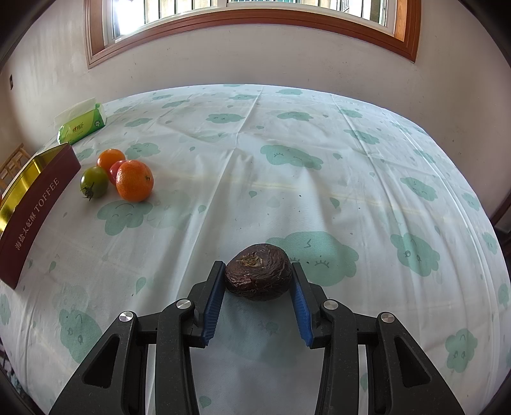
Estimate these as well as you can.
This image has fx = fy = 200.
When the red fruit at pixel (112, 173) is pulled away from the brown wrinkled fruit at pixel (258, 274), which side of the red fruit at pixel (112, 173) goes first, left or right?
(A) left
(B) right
(A) left

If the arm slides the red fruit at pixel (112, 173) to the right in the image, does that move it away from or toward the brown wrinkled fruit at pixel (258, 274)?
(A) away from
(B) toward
(B) toward

